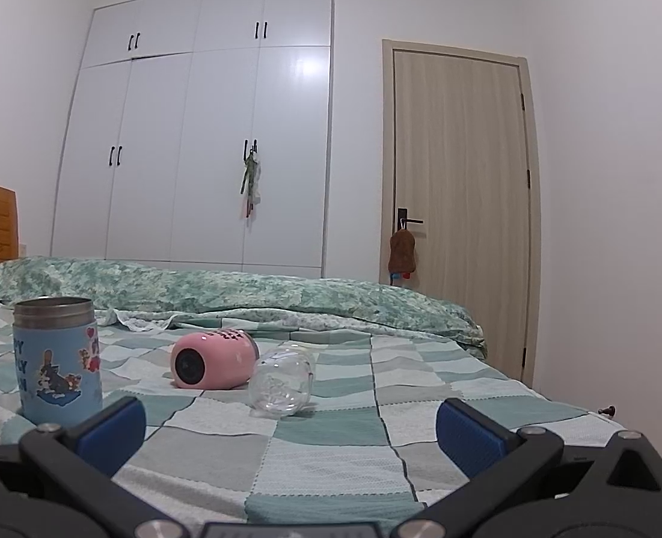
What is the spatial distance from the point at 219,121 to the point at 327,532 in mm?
2693

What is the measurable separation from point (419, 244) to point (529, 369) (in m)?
0.962

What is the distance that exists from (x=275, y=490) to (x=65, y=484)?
230 millimetres

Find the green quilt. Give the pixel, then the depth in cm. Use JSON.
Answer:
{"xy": [183, 289], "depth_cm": 126.9}

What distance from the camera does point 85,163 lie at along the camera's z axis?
8.281 feet

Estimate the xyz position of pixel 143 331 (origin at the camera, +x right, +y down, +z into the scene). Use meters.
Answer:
(-0.472, 0.155, 1.055)

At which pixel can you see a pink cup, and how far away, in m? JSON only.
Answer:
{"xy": [210, 359], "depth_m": 0.528}

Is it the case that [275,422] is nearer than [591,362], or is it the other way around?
[275,422]

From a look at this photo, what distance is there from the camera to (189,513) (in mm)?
205

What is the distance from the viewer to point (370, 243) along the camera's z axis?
7.960 feet

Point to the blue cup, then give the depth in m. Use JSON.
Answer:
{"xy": [58, 358], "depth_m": 0.320}

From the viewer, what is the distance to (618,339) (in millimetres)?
1601

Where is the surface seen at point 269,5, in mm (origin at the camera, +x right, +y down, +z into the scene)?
(-363, -1737, 2551)

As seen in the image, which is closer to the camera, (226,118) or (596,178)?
(596,178)

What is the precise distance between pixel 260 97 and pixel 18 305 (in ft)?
7.956

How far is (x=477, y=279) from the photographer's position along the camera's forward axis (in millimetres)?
2395

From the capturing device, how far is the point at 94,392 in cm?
35.1

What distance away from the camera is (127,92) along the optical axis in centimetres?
254.3

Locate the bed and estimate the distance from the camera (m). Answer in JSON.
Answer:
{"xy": [327, 439], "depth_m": 0.371}

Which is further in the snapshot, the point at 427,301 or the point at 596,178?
the point at 596,178

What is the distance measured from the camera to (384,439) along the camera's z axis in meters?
0.375

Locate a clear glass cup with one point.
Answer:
(282, 379)
